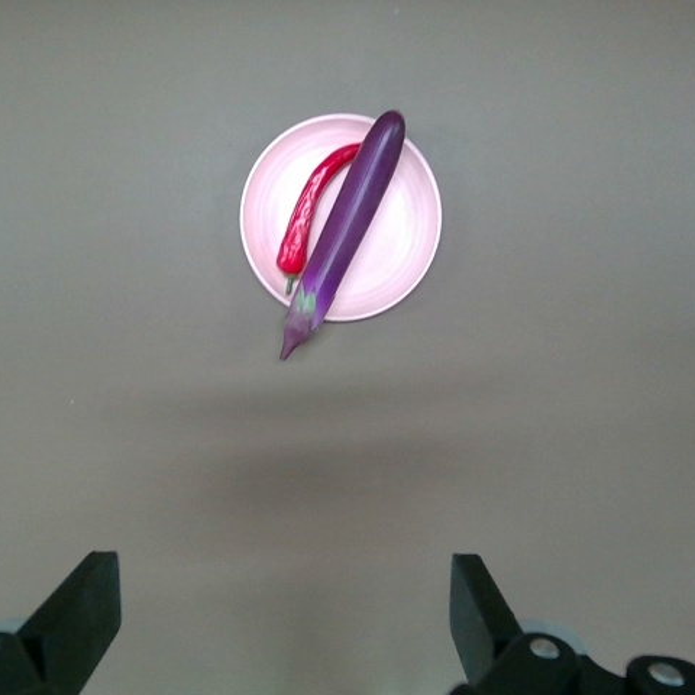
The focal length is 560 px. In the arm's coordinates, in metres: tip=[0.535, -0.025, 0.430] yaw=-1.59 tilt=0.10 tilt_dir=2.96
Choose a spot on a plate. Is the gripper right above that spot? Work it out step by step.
Plate: pixel (394, 257)
Where the gripper would land: (319, 334)
Error right in the picture ≈ 0.078 m
Error up in the picture ≈ 0.079 m
Picture right, in the arm's axes = (cos(yaw), sin(yaw)) = (cos(-1.59), sin(-1.59)) = (-0.019, -1.000)
Picture up, in the arm's axes = (-sin(yaw), cos(yaw)) = (1.000, -0.019)
Move = error right × picture right + error up × picture up = 0.078 × (-0.019, -1.000) + 0.079 × (1.000, -0.019) = (0.078, -0.080) m
Goal = tip + move = (0.535, -0.025) + (0.078, -0.080) = (0.613, -0.105) m
Length of the move = √(0.078² + (-0.080)²) = 0.112 m
Lined up (within 0.02 m)? 0.112 ≥ 0.02, so no
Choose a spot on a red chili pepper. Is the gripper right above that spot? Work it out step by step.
Red chili pepper: pixel (294, 246)
Where the gripper would land: (319, 334)
Error right in the picture ≈ -0.023 m
Error up in the picture ≈ 0.091 m
Picture right, in the arm's axes = (cos(yaw), sin(yaw)) = (cos(-1.59), sin(-1.59)) = (-0.019, -1.000)
Picture up, in the arm's axes = (-sin(yaw), cos(yaw)) = (1.000, -0.019)
Move = error right × picture right + error up × picture up = -0.023 × (-0.019, -1.000) + 0.091 × (1.000, -0.019) = (0.091, 0.021) m
Goal = tip + move = (0.535, -0.025) + (0.091, 0.021) = (0.626, -0.004) m
Length of the move = √(0.091² + 0.021²) = 0.093 m
Lined up (within 0.02 m)? 0.093 ≥ 0.02, so no
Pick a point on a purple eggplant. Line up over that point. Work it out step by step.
Purple eggplant: pixel (371, 170)
Where the gripper would land: (319, 334)
Error right in the picture ≈ 0.052 m
Error up in the picture ≈ 0.159 m
Picture right, in the arm's axes = (cos(yaw), sin(yaw)) = (cos(-1.59), sin(-1.59)) = (-0.019, -1.000)
Picture up, in the arm's axes = (-sin(yaw), cos(yaw)) = (1.000, -0.019)
Move = error right × picture right + error up × picture up = 0.052 × (-0.019, -1.000) + 0.159 × (1.000, -0.019) = (0.158, -0.055) m
Goal = tip + move = (0.535, -0.025) + (0.158, -0.055) = (0.693, -0.080) m
Length of the move = √(0.158² + (-0.055)²) = 0.167 m
Lined up before moving (within 0.02 m)? 0.167 ≥ 0.02, so no
